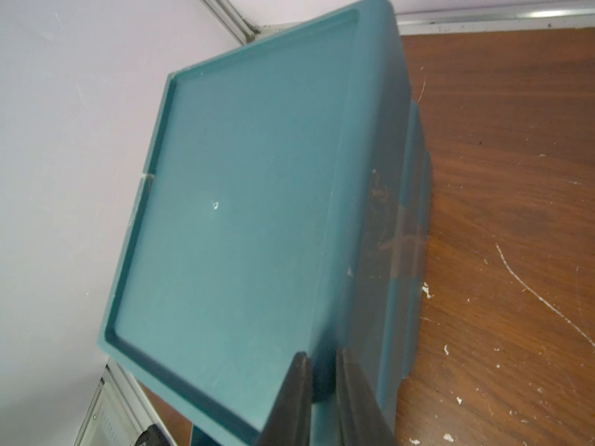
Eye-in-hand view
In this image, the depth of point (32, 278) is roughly 44 centimeters.
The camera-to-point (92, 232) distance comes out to 49 centimeters.
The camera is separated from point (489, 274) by 25 centimeters.
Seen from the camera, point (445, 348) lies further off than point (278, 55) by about 10 centimeters.
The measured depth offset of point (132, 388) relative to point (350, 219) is 40 centimeters.
